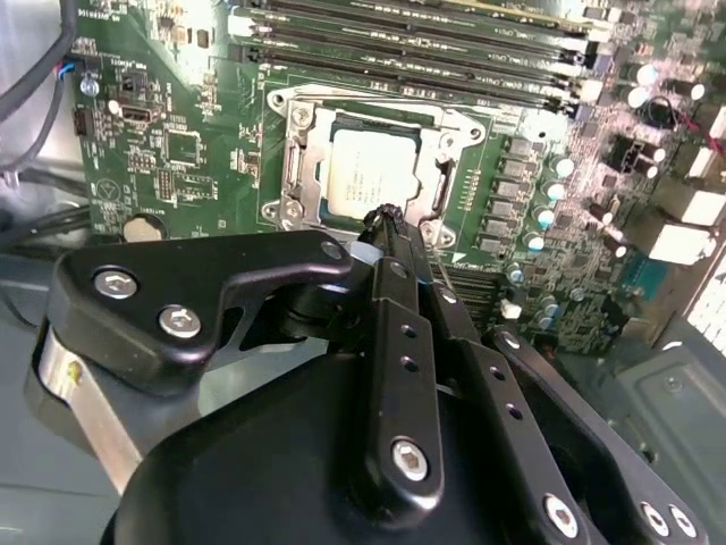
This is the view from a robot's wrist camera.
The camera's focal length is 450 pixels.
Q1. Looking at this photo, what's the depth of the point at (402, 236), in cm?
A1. It's 15.5 cm away.

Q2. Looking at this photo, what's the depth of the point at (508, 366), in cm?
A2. It's 10.3 cm away.

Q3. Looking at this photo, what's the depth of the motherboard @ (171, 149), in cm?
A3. It's 22.4 cm away.

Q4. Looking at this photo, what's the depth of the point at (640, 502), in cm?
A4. It's 8.3 cm away.

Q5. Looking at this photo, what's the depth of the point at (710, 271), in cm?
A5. It's 20.9 cm away.

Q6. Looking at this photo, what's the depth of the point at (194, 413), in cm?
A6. It's 7.4 cm away.

